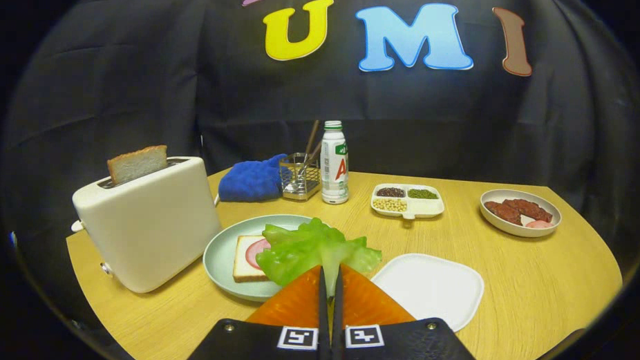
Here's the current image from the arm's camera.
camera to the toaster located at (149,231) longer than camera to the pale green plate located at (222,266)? No
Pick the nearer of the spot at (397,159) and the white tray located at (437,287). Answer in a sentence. The white tray located at (437,287) is closer.
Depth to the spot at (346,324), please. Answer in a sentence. I'd estimate 0.076 m.
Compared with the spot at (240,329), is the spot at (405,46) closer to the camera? No
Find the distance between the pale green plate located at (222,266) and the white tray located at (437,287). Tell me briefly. Close to 0.295 m.
